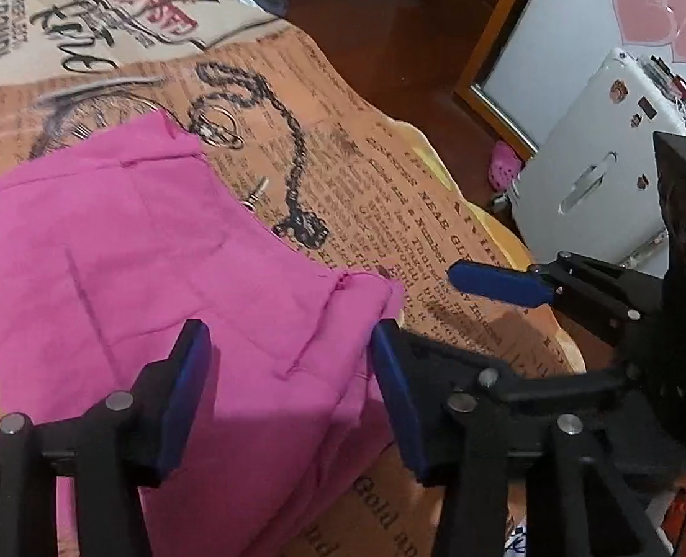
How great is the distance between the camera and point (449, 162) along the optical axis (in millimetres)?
1148

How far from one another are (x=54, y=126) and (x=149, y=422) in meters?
0.274

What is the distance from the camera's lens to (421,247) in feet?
0.905

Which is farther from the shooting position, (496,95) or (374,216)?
(496,95)

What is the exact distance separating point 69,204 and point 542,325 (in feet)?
1.107

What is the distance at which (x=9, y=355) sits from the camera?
0.115 metres

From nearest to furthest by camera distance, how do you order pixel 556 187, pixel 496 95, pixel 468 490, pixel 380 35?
1. pixel 468 490
2. pixel 556 187
3. pixel 496 95
4. pixel 380 35

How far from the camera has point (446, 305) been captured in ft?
0.844

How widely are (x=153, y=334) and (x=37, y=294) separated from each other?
0.196 ft

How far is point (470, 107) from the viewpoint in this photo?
1.267m

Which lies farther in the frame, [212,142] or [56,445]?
[212,142]

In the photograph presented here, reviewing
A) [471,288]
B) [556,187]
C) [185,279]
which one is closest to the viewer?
[185,279]

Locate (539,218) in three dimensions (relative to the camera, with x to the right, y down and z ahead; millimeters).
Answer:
(534, -146, 924)

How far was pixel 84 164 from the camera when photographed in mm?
175

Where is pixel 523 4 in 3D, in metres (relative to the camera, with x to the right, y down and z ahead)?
(0.624, -0.840, 0.888)

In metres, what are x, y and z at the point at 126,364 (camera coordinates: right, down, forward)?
(-0.083, 0.036, 0.131)

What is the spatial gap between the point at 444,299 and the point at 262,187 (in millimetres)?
154

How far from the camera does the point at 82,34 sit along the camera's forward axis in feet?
0.952

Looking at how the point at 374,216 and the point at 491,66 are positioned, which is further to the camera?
the point at 491,66

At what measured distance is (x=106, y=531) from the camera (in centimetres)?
4.2

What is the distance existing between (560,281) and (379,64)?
1417 millimetres

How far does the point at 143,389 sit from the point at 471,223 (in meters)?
0.288

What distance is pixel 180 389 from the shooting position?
0.281 feet
